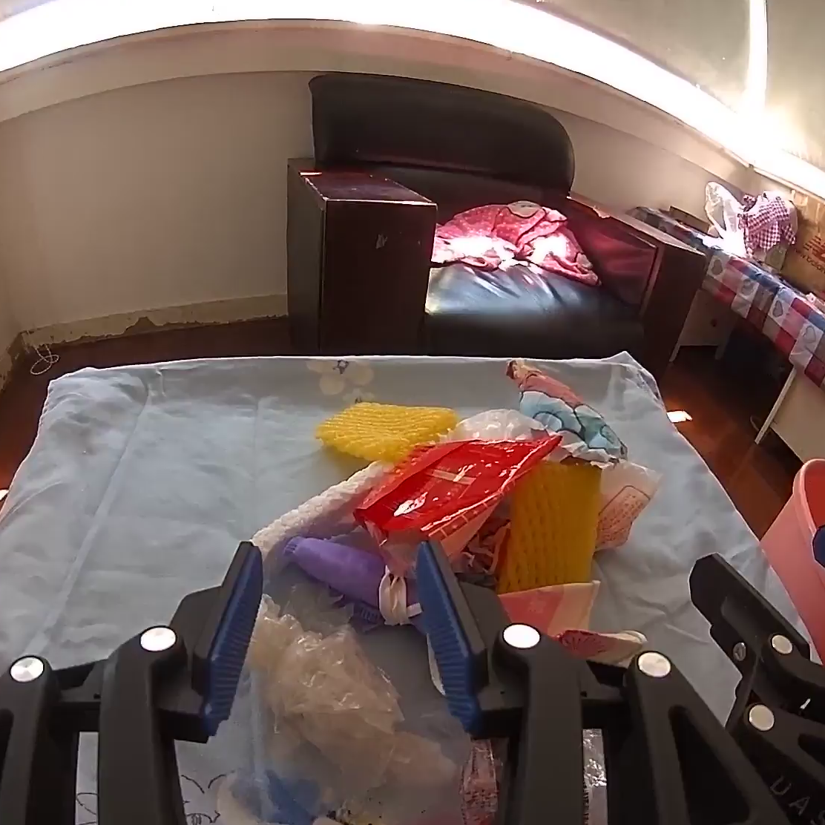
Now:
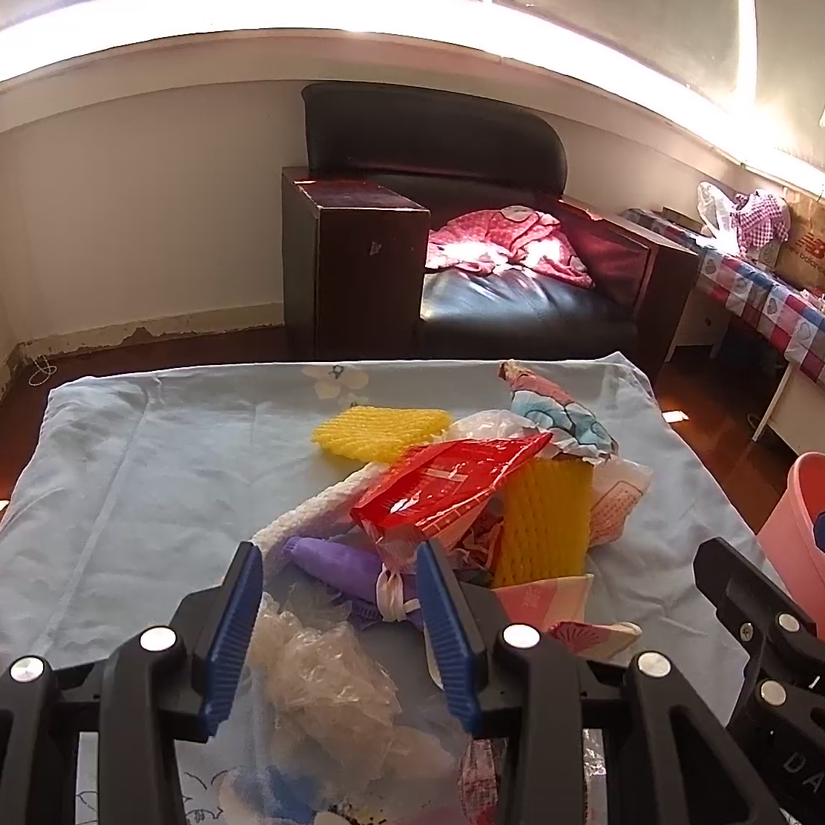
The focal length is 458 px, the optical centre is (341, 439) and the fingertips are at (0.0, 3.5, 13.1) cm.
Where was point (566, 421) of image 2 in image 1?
[575, 423]
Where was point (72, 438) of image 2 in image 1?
[72, 431]
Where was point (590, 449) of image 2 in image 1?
[599, 454]
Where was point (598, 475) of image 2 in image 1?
[606, 480]
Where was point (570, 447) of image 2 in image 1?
[580, 451]
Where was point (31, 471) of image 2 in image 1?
[30, 464]
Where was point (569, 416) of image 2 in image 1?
[578, 419]
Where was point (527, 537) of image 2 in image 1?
[533, 542]
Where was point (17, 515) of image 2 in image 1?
[14, 509]
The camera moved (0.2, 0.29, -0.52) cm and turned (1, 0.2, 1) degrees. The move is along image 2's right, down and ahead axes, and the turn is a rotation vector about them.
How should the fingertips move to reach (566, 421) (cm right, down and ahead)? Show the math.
Same point in image 1: (575, 423)
Lens distortion: too large to triangulate
Depth by eye: about 20.9 cm
Right of the camera: about 11.2 cm
Down from the camera: about -0.9 cm
From the fingertips = (right, down, depth) - fingertips = (11.2, -0.9, 20.9) - (0.0, 3.5, 13.1) = (11.2, -4.4, 7.8) cm
Between the fingers? no
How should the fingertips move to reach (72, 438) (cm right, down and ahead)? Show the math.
Same point in image 1: (72, 431)
Lens distortion: too large to triangulate
Depth by eye: about 29.1 cm
Right of the camera: about -19.5 cm
Down from the camera: about -0.1 cm
From the fingertips = (right, down, depth) - fingertips = (-19.5, -0.1, 29.1) - (0.0, 3.5, 13.1) = (-19.5, -3.6, 16.0) cm
Between the fingers? no
